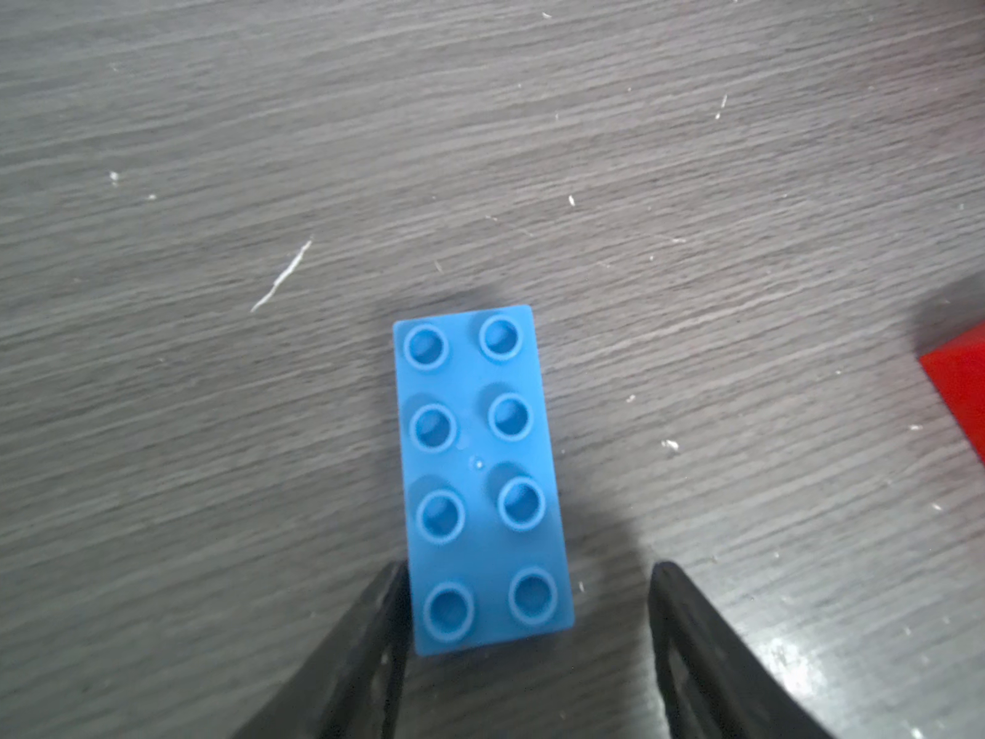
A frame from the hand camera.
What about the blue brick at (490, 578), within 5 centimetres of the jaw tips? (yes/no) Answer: yes
